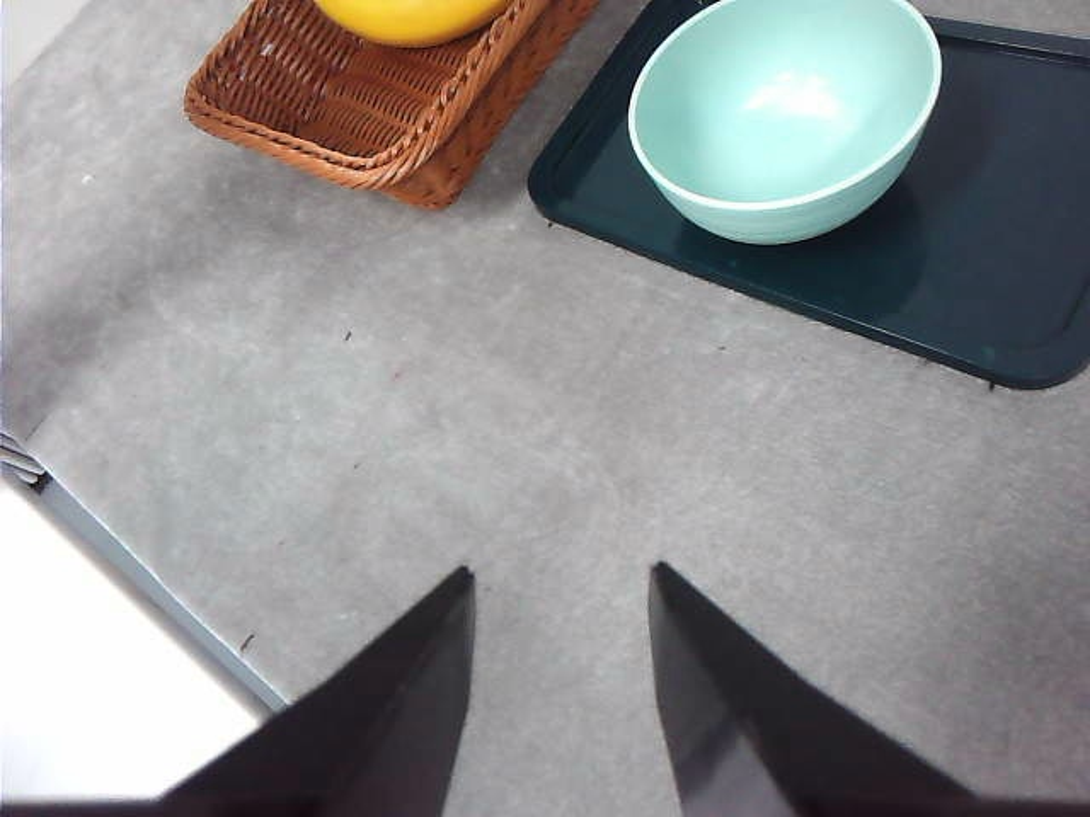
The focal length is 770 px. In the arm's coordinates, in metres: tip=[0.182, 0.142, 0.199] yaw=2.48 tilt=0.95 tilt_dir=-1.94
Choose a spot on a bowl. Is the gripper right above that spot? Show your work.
Bowl: at (784, 111)
Where the gripper would land: (745, 731)
Gap right in the image ≈ 0.051 m
Gap up in the image ≈ 0.264 m
Image right, in the arm's axes = (cos(yaw), sin(yaw)) = (cos(2.48), sin(2.48)) = (-0.789, 0.614)
Image up, in the arm's axes = (-sin(yaw), cos(yaw)) = (-0.614, -0.789)
Move = gap right × image right + gap up × image up = 0.051 × (-0.789, 0.614) + 0.264 × (-0.614, -0.789) = (-0.202, -0.177) m
Target = tip + move = (0.182, 0.142) + (-0.202, -0.177) = (-0.020, -0.035) m
Length of the move = √((-0.202)² + (-0.177)²) = 0.269 m
Lined up (within 0.02 m)? 0.269 ≥ 0.02, so no
